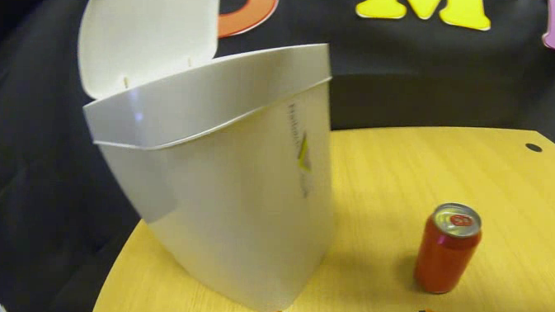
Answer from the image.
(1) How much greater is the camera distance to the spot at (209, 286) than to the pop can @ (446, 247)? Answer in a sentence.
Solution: Seen from the camera, the spot at (209, 286) lies further off than the pop can @ (446, 247) by about 10.3 cm.
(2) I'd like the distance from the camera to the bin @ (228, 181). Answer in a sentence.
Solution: The camera sees the bin @ (228, 181) at a depth of 17.2 cm.
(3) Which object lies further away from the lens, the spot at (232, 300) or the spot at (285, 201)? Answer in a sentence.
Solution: Comparing the spot at (232, 300) with the spot at (285, 201), the object at greater depth is the spot at (232, 300).
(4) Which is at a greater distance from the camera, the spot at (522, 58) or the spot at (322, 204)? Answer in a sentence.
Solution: Ranking the spot at (522, 58) and the spot at (322, 204) by depth, the farther comes out as the spot at (522, 58).
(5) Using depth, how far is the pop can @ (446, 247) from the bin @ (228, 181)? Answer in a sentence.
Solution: The vector from the pop can @ (446, 247) to the bin @ (228, 181) has a length of 20.0 cm.
